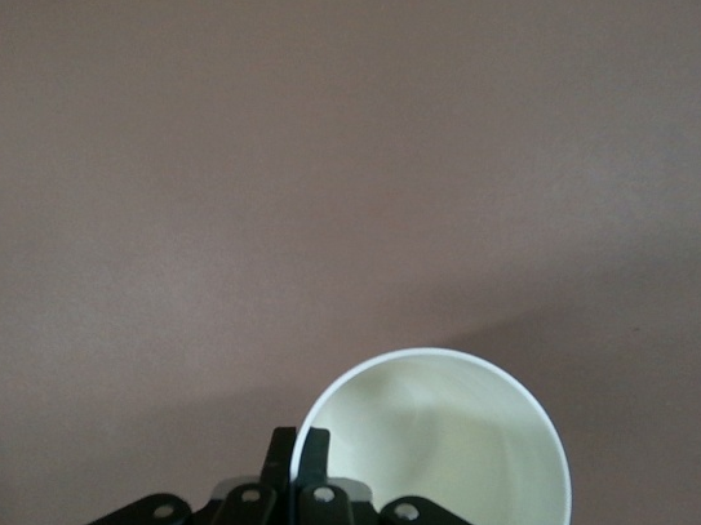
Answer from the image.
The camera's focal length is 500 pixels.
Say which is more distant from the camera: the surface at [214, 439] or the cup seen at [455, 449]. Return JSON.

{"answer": "surface at [214, 439]"}

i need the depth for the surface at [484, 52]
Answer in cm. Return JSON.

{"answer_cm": 33.1}

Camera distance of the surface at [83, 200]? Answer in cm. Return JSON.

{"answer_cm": 32.0}

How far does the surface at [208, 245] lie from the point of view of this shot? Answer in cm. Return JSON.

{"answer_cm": 31.9}

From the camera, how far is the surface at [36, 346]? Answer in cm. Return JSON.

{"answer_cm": 31.2}

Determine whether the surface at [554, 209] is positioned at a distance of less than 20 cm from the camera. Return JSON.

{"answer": false}

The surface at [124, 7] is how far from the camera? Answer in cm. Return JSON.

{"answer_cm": 33.1}

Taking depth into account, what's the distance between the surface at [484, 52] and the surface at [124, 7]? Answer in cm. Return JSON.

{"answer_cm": 23.8}

